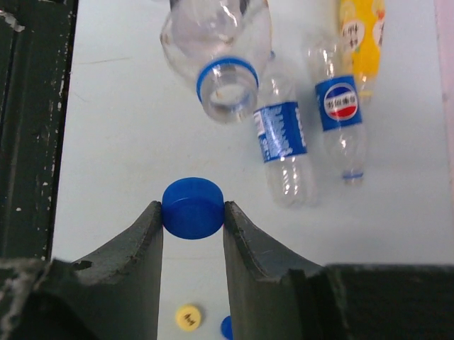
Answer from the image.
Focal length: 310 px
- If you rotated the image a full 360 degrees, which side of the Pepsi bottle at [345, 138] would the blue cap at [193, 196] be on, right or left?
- left
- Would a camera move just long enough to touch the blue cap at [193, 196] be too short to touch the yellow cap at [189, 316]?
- yes
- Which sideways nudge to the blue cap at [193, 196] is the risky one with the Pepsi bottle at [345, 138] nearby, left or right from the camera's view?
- right
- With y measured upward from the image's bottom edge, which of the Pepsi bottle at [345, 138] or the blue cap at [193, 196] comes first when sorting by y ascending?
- the blue cap
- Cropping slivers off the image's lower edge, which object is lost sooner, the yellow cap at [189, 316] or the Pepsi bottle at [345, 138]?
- the yellow cap
